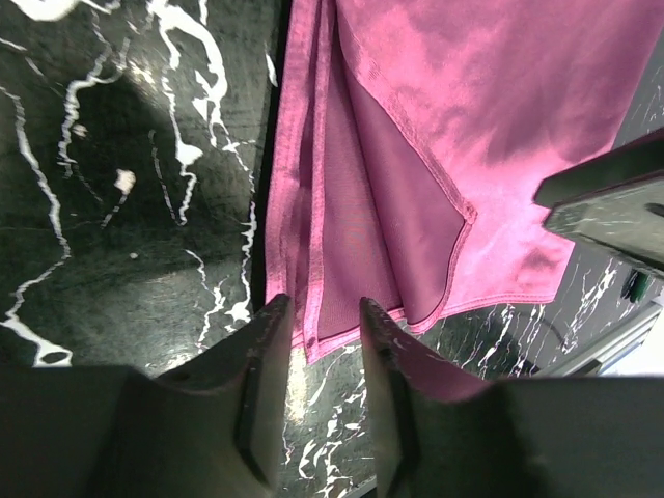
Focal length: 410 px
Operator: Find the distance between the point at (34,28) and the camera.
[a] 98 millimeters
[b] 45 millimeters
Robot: a
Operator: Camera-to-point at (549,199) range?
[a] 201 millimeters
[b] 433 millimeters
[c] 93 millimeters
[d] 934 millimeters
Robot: a
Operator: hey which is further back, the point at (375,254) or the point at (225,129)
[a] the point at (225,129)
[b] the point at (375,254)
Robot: b
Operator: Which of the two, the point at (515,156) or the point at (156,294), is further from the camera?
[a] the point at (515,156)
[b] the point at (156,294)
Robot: a
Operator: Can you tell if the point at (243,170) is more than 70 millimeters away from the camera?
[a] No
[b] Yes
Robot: b
